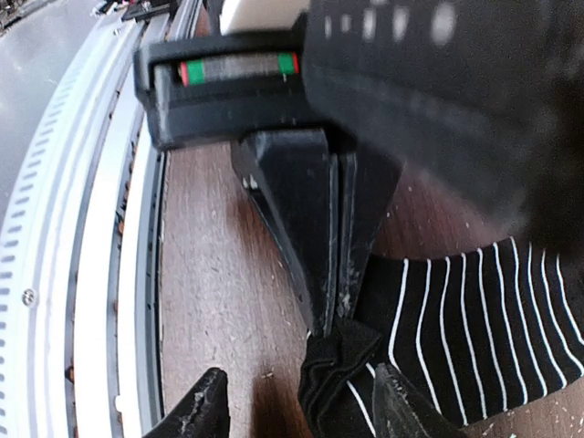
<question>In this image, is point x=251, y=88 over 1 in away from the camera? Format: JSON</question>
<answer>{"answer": true}</answer>
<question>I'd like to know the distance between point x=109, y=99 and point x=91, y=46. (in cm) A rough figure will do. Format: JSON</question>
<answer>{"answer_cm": 13}</answer>
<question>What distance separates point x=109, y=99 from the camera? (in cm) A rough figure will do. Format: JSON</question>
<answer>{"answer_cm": 21}</answer>
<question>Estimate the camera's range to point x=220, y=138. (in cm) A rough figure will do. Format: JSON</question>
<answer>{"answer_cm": 7}</answer>
